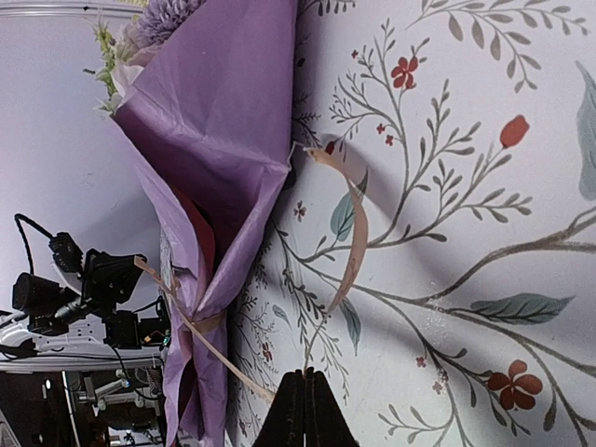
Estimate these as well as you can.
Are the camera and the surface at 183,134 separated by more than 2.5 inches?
Yes.
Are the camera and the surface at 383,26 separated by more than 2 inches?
Yes.
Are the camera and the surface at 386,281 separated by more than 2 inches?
Yes.
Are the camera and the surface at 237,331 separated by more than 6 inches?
Yes.
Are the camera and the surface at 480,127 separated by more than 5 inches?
No.
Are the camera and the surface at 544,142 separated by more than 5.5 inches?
No.
